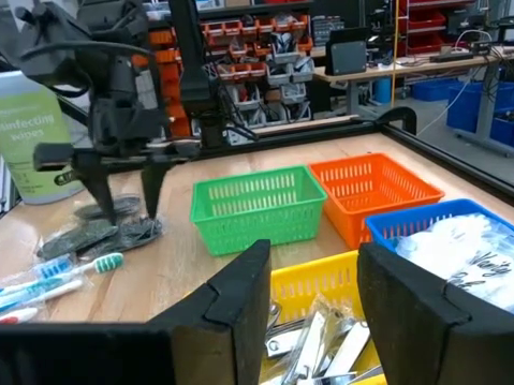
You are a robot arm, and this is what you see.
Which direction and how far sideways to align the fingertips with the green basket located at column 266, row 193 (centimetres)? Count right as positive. -2.6
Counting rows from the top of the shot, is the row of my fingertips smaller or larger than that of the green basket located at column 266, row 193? larger
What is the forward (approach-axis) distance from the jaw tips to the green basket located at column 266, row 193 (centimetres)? 35.9
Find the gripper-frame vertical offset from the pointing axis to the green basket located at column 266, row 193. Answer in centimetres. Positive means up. -11.3
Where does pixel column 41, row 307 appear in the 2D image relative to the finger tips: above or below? below
